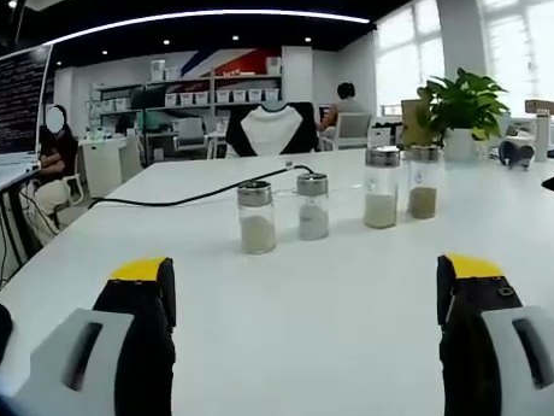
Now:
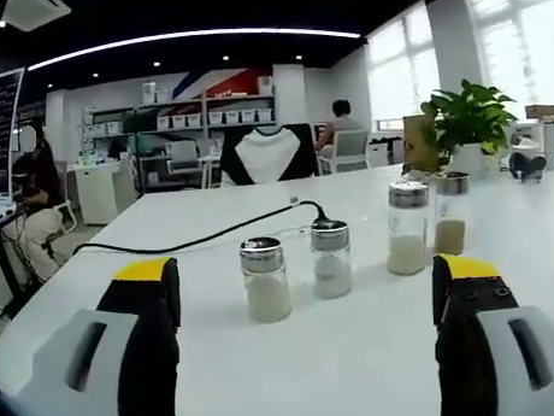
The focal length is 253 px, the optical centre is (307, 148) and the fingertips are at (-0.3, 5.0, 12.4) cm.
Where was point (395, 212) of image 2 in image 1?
[371, 173]
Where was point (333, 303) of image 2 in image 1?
[313, 243]
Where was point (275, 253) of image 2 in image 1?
[264, 191]
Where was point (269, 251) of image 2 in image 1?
[260, 190]
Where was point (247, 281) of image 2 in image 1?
[241, 216]
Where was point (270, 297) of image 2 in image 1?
[258, 232]
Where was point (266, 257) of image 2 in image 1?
[257, 192]
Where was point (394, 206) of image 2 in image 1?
[369, 165]
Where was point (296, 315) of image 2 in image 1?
[280, 249]
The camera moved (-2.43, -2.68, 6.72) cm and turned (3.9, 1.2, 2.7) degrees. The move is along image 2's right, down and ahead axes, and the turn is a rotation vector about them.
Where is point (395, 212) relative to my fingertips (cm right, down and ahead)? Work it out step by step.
Same point in image 1: (371, 173)
Lens distortion: too large to triangulate
Depth ≈ 30.0 cm
Right of the camera ≈ 11.1 cm
Down from the camera ≈ 8.2 cm
From the fingertips = (right, down, depth) − fingertips = (11.1, 8.2, 30.0) − (-0.3, 5.0, 12.4) = (11.4, 3.2, 17.6) cm
Between the fingers? no
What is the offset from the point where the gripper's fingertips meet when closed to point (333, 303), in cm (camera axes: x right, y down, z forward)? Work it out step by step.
Same point in image 1: (313, 243)
Lens distortion: too large to triangulate
Depth ≈ 25.7 cm
Right of the camera ≈ 3.0 cm
Down from the camera ≈ 18.2 cm
From the fingertips = (right, down, depth) − fingertips = (3.0, 18.2, 25.7) − (-0.3, 5.0, 12.4) = (3.3, 13.2, 13.3) cm
Between the fingers? no
